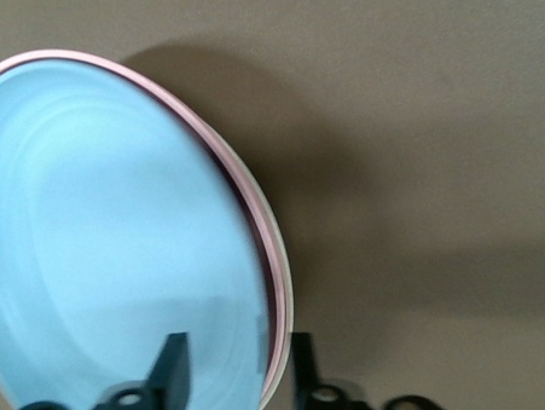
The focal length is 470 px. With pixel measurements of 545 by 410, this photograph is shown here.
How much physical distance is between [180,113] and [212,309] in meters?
0.086

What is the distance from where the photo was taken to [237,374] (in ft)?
0.652

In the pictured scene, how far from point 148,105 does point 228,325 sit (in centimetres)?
9.9

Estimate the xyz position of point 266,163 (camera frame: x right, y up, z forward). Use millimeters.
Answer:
(-3, 18, 207)

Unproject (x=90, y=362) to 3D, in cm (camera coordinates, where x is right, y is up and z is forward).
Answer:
(-9.5, -8.1, 24.3)

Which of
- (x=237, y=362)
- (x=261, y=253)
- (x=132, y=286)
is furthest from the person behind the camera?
(x=132, y=286)

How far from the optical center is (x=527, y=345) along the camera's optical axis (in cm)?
18.7

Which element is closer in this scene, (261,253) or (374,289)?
(261,253)

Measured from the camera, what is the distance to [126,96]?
0.617ft

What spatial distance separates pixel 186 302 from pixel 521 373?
0.144 meters

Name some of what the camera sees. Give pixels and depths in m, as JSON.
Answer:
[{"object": "blue plate", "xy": [97, 248], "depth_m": 0.230}]

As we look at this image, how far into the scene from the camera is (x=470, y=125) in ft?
0.572

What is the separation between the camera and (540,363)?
187 millimetres

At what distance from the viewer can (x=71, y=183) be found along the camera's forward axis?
0.222 meters

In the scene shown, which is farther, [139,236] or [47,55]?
[47,55]

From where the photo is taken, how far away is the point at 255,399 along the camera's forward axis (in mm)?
183

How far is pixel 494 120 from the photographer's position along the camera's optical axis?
0.171 metres

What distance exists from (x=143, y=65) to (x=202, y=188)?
0.071m
